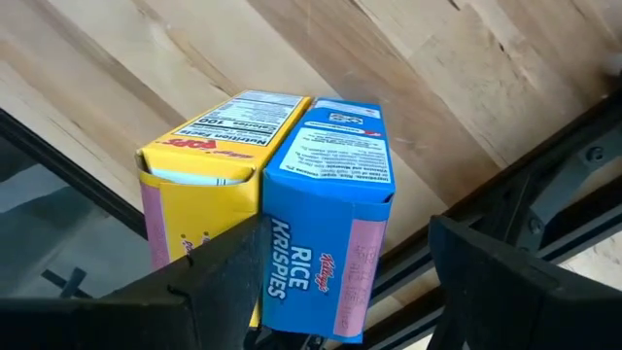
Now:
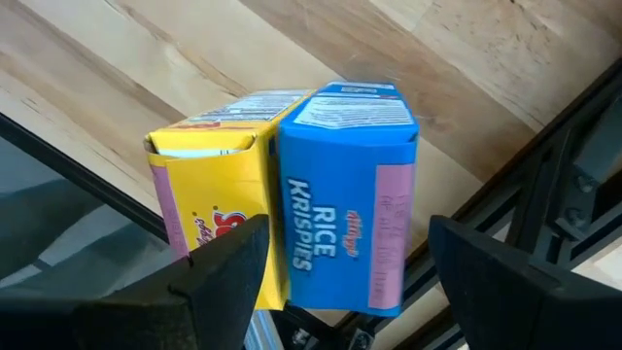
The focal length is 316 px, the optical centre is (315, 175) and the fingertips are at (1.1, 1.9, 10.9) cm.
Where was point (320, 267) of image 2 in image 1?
[292, 297]
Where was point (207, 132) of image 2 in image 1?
[204, 156]
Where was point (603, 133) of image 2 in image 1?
[558, 181]
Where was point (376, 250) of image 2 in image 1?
[345, 289]
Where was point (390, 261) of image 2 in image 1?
[356, 298]
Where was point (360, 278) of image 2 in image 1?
[327, 310]
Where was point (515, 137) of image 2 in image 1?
[482, 170]
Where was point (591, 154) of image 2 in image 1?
[545, 200]
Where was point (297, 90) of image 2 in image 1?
[289, 98]
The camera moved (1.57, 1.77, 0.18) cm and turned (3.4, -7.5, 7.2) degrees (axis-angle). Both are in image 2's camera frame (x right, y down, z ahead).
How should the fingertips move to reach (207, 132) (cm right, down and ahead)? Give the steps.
Match in image 1: (204, 156)
Lens distortion: small
With the camera's turn undone = (204, 156) rotated by (-3.4, 7.5, -7.2) degrees = (248, 186)
Disparity in y = 186 - 132 = 54 px
Pixels from centre = 186 - 175 = 11 px
Depth = (focal length * move down - pixels from centre * move ahead) / disparity = (316 * 1.77 - 11 * 0.18) / 54 = (559.32 - 1.98) / 54 = 557.34 / 54 = 10.3 cm
Right of the camera = (x - centre x) * depth / focal length = (207 - 315) * 10.3 / 316 = -3.5 cm
Down from the camera = (y - centre y) * depth / focal length = (132 - 175) * 10.3 / 316 = -1.4 cm
Offset = (right, down, depth) - fingertips = (-3.5, -1.4, 10.3) - (1.1, 1.9, 10.9) = (-4.6, -3.3, -0.6) cm
Between the fingers? no
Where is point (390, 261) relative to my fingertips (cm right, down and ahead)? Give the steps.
Match in image 1: (356, 298)
Lens distortion: small
With the camera's turn undone = (356, 298) rotated by (-3.4, 7.5, -7.2) degrees = (418, 315)
Disparity in y = 315 - 261 = 54 px
Pixels from centre = 315 - 175 = 140 px
Depth = (focal length * move down - pixels from centre * move ahead) / disparity = (316 * 1.77 - 140 * 0.18) / 54 = (559.32 - 25.2) / 54 = 534.12 / 54 = 9.9 cm
Right of the camera = (x - centre x) * depth / focal length = (390 - 315) * 9.9 / 316 = 2.3 cm
Down from the camera = (y - centre y) * depth / focal length = (261 - 175) * 9.9 / 316 = 2.7 cm
Offset = (right, down, depth) - fingertips = (2.3, 2.7, 9.9) - (1.1, 1.9, 10.9) = (1.2, 0.8, -1.0) cm
Between the fingers? yes
